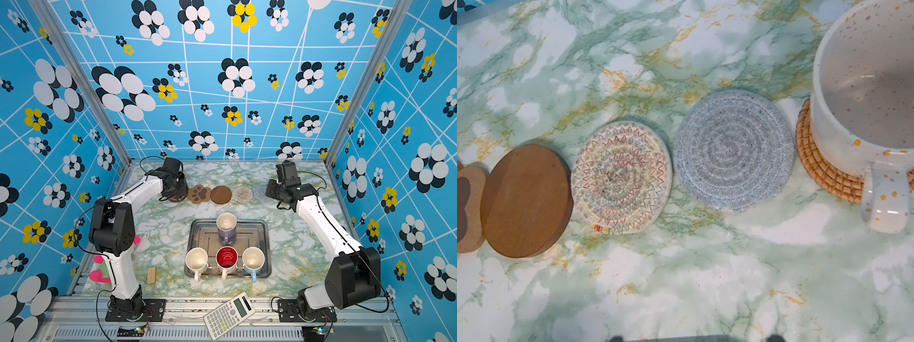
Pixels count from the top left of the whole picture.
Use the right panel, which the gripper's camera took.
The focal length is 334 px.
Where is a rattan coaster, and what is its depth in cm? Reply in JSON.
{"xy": [819, 168], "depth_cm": 27.5}
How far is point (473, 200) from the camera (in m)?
0.37
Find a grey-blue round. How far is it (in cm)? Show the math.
Location: (736, 150)
Edges: (681, 123), (789, 177)
Size in the image = sqrt((789 - 681)^2 + (177 - 123)^2) = 121 px
Real size: about 10.8 cm
Distance = focal length * real size / size in the image = 334 * 10.8 / 121 = 29.8 cm
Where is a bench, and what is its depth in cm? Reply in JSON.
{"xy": [707, 276], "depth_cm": 28.6}
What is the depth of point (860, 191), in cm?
26.3
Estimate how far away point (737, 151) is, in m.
0.30
